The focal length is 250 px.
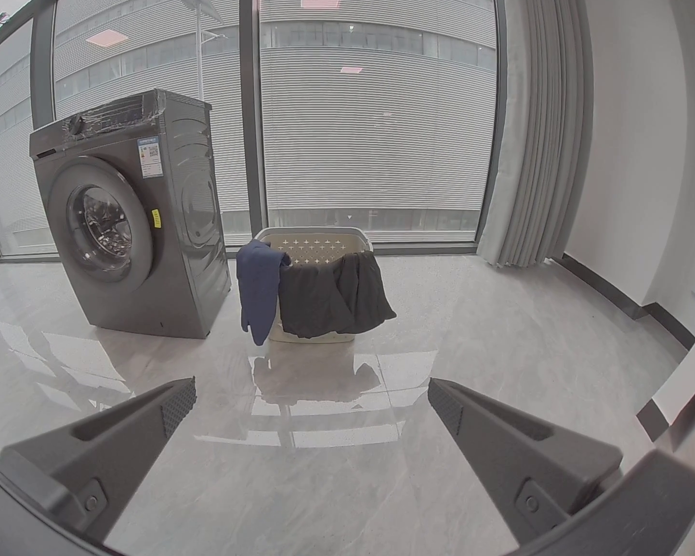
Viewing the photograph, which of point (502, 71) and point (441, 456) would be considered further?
point (502, 71)

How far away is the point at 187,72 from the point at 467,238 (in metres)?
2.032

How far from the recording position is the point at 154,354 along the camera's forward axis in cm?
72.4

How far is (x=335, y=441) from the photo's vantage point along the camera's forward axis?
0.587 meters

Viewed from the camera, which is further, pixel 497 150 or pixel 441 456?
pixel 497 150

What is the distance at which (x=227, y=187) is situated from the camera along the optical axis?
1.250m

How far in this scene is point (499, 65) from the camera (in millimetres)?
1124

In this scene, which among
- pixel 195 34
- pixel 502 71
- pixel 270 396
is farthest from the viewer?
pixel 502 71

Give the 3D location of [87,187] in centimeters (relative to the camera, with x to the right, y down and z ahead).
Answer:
(-78.5, -26.6, 48.3)

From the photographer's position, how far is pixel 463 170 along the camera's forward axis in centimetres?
146.3

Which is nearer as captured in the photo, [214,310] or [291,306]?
[291,306]

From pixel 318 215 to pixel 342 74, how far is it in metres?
0.806

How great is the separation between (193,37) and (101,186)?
104.9cm

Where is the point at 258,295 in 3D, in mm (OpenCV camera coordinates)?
(-247, 52, 672)

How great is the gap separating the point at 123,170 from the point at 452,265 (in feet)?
5.326

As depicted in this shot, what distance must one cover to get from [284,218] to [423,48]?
1290 millimetres

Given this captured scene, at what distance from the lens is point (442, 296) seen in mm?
1202

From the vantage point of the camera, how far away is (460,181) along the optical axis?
1.496 m

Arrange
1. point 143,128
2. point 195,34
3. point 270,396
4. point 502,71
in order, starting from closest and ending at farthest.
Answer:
point 143,128
point 270,396
point 195,34
point 502,71

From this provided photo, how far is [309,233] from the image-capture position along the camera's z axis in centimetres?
91.9

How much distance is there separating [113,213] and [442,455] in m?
1.234

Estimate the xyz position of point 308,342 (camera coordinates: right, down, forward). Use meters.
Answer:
(-0.133, 0.230, 0.876)

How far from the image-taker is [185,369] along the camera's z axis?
0.700 meters
